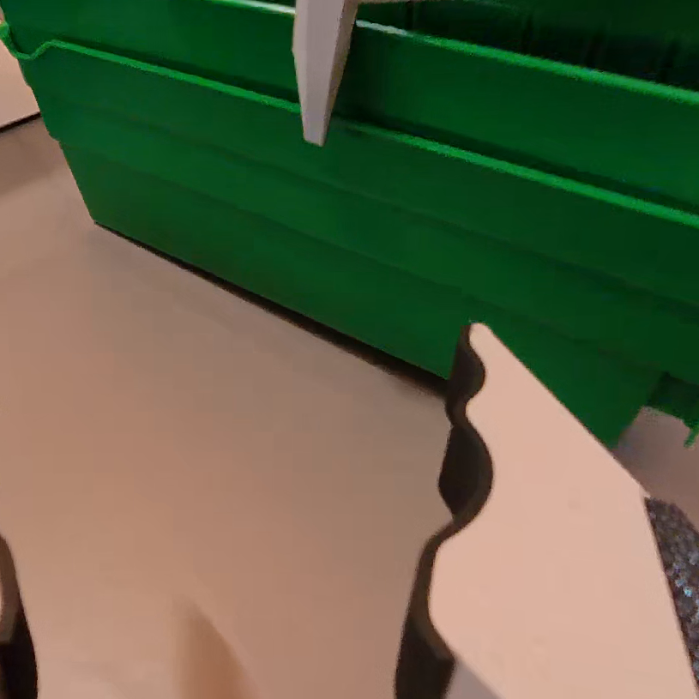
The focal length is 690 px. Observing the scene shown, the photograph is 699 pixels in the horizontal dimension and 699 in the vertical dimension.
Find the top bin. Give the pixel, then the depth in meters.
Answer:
(557, 137), 0.193 meters

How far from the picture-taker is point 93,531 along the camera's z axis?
23.9 centimetres

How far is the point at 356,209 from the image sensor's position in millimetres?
241

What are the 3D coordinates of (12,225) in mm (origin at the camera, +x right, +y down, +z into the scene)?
(-182, -65, 346)

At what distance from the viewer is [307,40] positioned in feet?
0.628

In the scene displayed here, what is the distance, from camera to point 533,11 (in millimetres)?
263

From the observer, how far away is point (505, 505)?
0.300 ft

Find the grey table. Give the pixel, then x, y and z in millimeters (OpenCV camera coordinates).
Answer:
[200,503], at (-58, 59, 251)

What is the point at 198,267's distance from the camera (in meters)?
0.324

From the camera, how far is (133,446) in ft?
0.867

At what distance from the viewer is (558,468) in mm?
99
